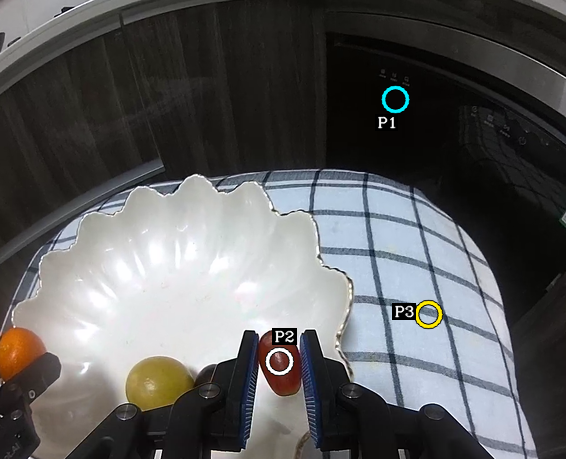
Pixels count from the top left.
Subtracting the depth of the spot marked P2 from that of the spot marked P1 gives 326 mm.
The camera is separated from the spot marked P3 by 204 mm.
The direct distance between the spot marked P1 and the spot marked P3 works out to 386 mm.
